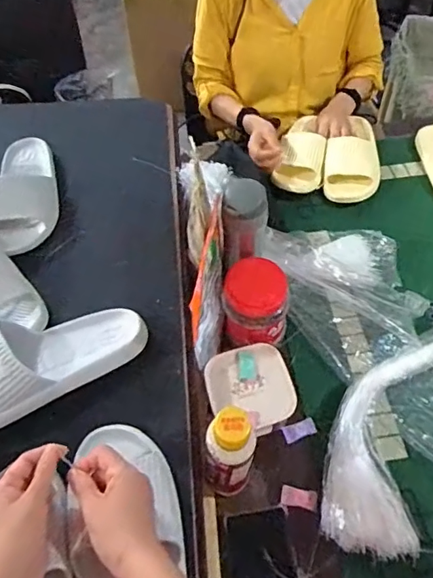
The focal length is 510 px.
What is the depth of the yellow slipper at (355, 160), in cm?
104.3
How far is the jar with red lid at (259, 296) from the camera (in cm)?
73.9
